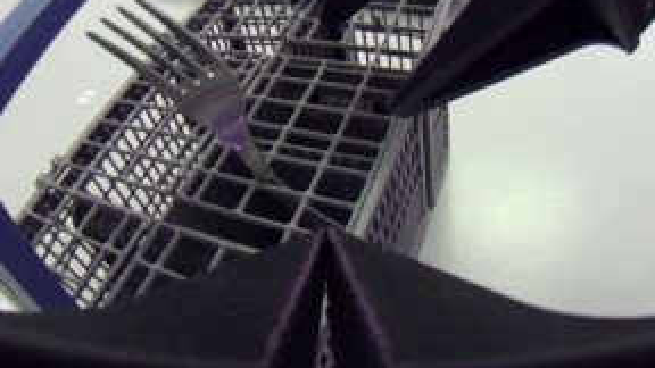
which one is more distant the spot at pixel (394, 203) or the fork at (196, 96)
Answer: spot at pixel (394, 203)
